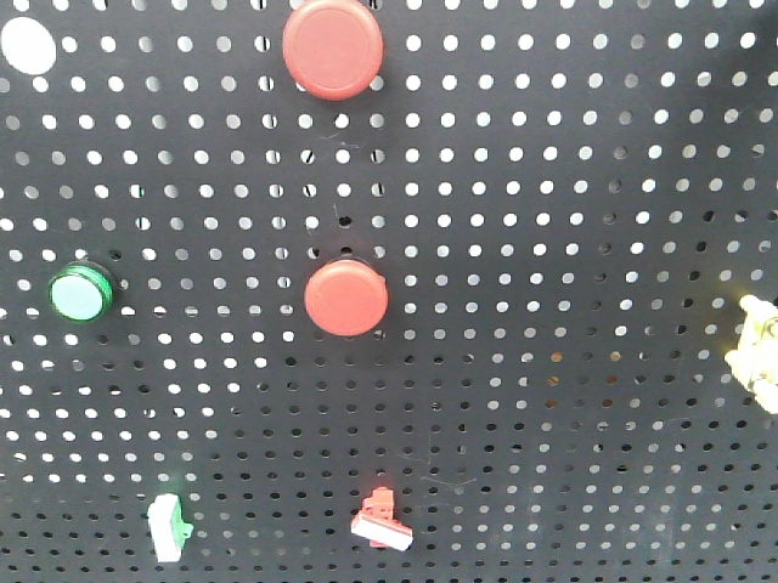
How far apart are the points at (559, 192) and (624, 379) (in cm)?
11.8
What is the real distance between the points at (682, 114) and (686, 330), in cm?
11.4
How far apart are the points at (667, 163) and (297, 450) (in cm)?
24.6
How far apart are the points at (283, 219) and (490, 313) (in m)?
0.114
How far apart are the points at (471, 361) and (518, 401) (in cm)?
3.9
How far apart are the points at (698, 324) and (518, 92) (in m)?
0.159
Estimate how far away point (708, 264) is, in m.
0.300
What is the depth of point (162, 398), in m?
0.328
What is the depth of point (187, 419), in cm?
33.6
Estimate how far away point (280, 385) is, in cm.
32.4
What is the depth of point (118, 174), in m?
0.274
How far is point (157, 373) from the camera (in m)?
0.321
